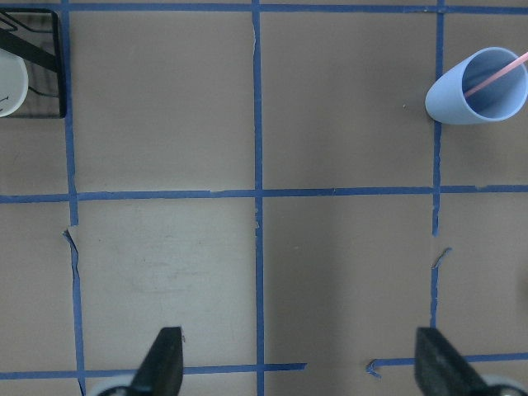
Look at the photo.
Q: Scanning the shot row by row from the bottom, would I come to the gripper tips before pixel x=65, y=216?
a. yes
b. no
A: a
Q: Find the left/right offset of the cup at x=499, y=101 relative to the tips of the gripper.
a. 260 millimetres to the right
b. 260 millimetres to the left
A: a
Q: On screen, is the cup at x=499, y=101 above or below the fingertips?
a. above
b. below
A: a
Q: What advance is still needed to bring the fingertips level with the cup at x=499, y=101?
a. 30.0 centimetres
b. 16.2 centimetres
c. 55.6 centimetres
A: a
